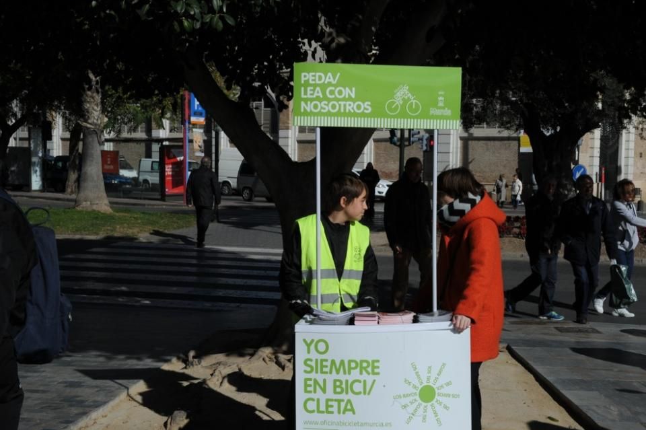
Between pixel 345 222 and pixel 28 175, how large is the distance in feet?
135

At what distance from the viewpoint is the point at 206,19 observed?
673 cm

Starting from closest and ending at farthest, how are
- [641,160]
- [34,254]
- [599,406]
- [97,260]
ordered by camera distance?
1. [34,254]
2. [599,406]
3. [97,260]
4. [641,160]

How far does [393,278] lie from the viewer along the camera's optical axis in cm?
1073

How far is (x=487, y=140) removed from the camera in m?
45.8

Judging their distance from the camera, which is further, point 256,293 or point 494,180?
point 494,180

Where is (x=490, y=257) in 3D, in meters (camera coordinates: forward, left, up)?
(4.67, -0.92, -0.23)

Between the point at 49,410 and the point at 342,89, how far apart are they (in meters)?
3.02

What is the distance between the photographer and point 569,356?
7851 mm

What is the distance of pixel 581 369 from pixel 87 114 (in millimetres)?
20356

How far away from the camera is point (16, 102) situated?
45384mm

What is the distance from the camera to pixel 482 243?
4654mm

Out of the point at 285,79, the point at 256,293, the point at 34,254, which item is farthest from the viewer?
the point at 256,293

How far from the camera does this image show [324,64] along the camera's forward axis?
489 cm

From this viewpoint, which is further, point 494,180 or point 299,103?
point 494,180

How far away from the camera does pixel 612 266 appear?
1044cm

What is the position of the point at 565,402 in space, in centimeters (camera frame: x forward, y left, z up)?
(618, -176, -136)

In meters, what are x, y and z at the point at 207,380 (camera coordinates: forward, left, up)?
(6.55, 0.89, -1.27)

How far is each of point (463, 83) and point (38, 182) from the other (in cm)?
3368

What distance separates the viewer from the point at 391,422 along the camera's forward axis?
4.29m

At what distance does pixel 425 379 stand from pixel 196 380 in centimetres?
296

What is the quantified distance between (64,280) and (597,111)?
548 inches

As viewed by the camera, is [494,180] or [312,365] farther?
[494,180]
